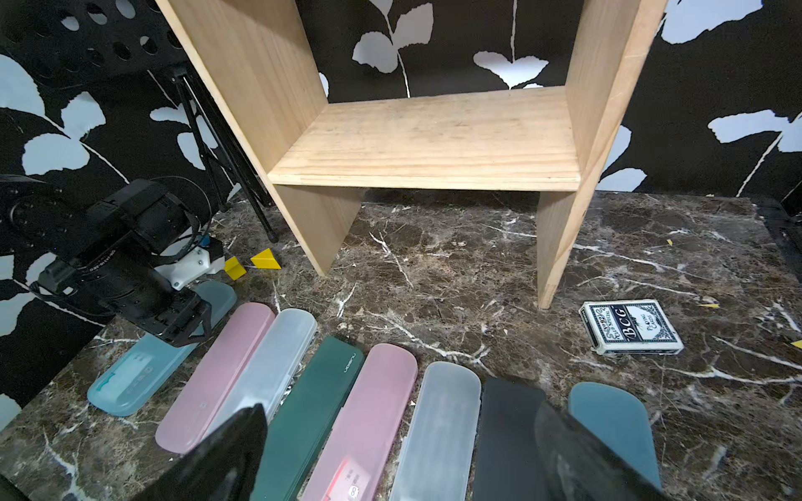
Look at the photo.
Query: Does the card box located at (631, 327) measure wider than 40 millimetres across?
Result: Yes
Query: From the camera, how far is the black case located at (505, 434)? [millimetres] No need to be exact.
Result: 312 millimetres
